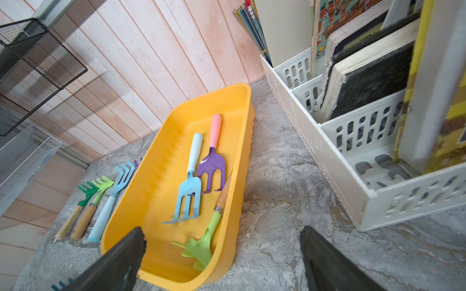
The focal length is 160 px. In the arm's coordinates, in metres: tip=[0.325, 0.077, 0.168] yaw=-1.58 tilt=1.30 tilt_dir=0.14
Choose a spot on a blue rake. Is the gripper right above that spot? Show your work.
Blue rake: pixel (189, 191)
Going straight down, the gripper lands at: (289, 280)
Offset right in the image ~ -0.157 m
Offset up in the image ~ 0.142 m
Image right, in the arm's axes = (cos(yaw), sin(yaw)) = (cos(-1.58), sin(-1.58)) = (-0.009, -1.000)
Image up, in the arm's axes = (-sin(yaw), cos(yaw)) = (1.000, -0.009)
Move = offset right * image right + offset up * image up = -0.157 * (-0.009, -1.000) + 0.142 * (1.000, -0.009) = (0.143, 0.156) m
Goal = tip + move = (0.325, 0.077) + (0.143, 0.156) = (0.468, 0.233) m
Length of the move = sqrt(0.143**2 + 0.156**2) = 0.212 m
Lined up (within 0.02 m)? 0.212 >= 0.02, so no
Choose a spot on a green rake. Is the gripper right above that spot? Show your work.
Green rake: pixel (201, 247)
Going straight down, the gripper lands at: (289, 280)
Offset right in the image ~ -0.116 m
Offset up in the image ~ 0.041 m
Image right, in the arm's axes = (cos(yaw), sin(yaw)) = (cos(-1.58), sin(-1.58)) = (-0.009, -1.000)
Image up, in the arm's axes = (-sin(yaw), cos(yaw)) = (1.000, -0.009)
Move = offset right * image right + offset up * image up = -0.116 * (-0.009, -1.000) + 0.041 * (1.000, -0.009) = (0.042, 0.116) m
Goal = tip + move = (0.325, 0.077) + (0.042, 0.116) = (0.367, 0.193) m
Length of the move = sqrt(0.042**2 + 0.116**2) = 0.123 m
Lined up (within 0.02 m)? 0.123 >= 0.02, so no
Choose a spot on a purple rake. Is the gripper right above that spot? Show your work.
Purple rake: pixel (213, 164)
Going straight down, the gripper lands at: (289, 280)
Offset right in the image ~ -0.101 m
Offset up in the image ~ 0.184 m
Image right, in the arm's axes = (cos(yaw), sin(yaw)) = (cos(-1.58), sin(-1.58)) = (-0.009, -1.000)
Image up, in the arm's axes = (-sin(yaw), cos(yaw)) = (1.000, -0.009)
Move = offset right * image right + offset up * image up = -0.101 * (-0.009, -1.000) + 0.184 * (1.000, -0.009) = (0.185, 0.099) m
Goal = tip + move = (0.325, 0.077) + (0.185, 0.099) = (0.510, 0.176) m
Length of the move = sqrt(0.185**2 + 0.099**2) = 0.210 m
Lined up (within 0.02 m)? 0.210 >= 0.02, so no
